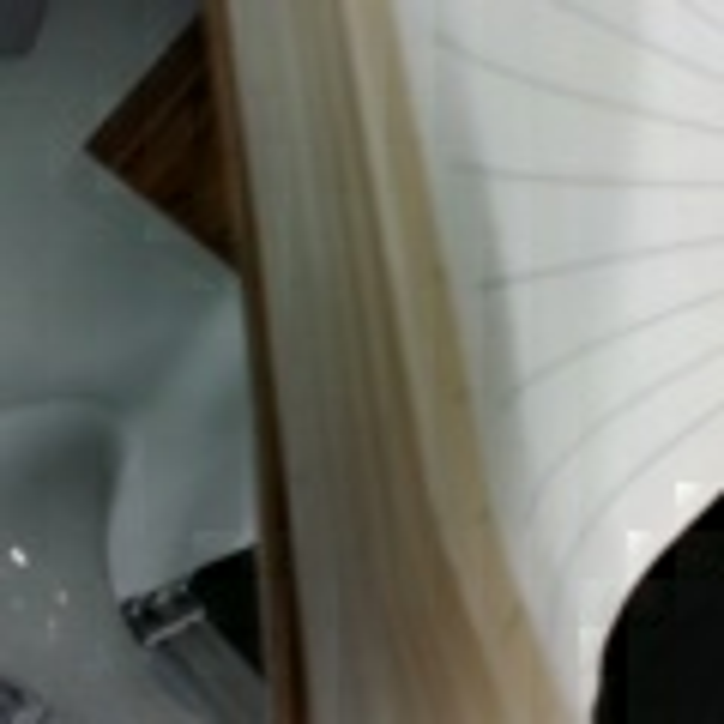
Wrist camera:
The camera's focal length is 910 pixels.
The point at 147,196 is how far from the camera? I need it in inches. It's 10.7 in away.
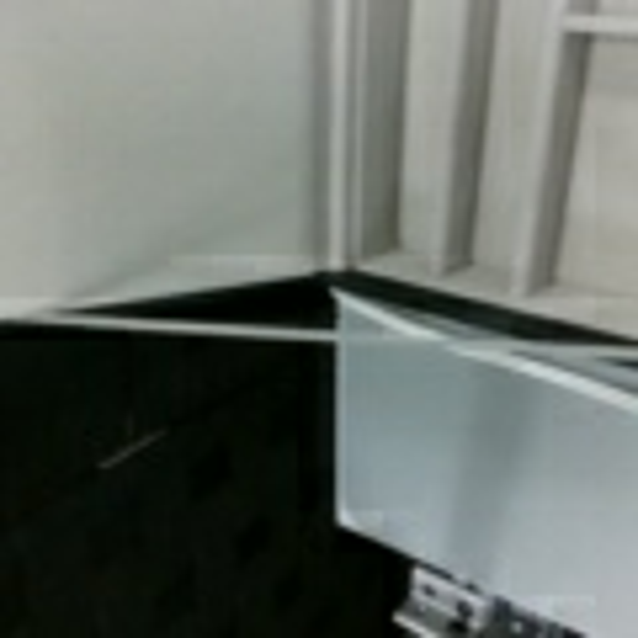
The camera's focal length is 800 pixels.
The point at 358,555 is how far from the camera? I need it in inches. It's 26.3 in away.
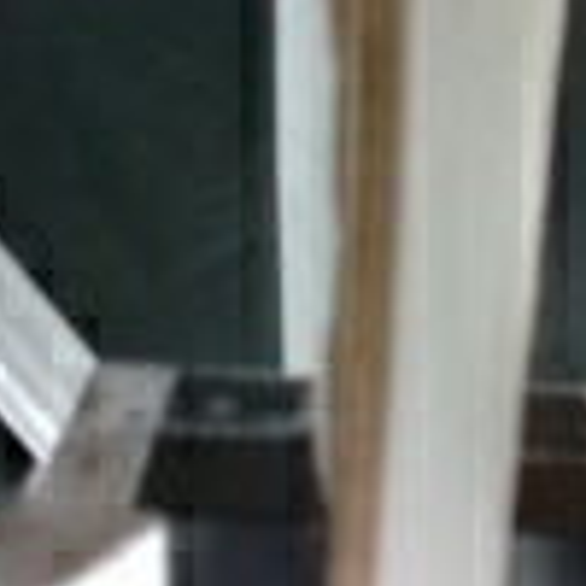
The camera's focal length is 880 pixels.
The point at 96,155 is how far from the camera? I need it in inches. It's 25.5 in away.
